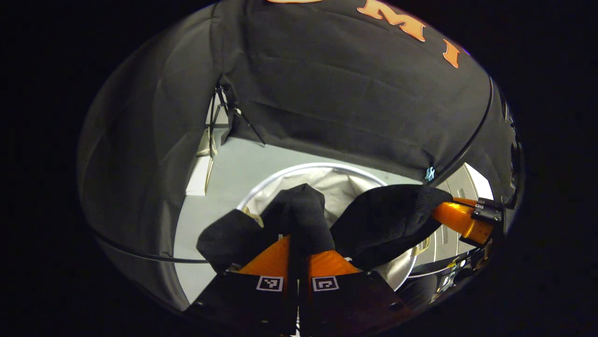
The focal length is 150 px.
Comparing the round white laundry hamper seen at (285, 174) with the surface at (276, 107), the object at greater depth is the surface at (276, 107).
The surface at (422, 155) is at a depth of 68.3cm.
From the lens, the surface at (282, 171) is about 30.9cm away.
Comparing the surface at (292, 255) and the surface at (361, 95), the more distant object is the surface at (361, 95).
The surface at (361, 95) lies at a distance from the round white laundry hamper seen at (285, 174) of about 68.2cm.
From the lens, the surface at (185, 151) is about 60.9cm away.
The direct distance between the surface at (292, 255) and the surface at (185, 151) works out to 78.8cm.
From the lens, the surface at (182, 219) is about 56.0cm away.
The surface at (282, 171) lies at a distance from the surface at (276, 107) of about 65.3cm.
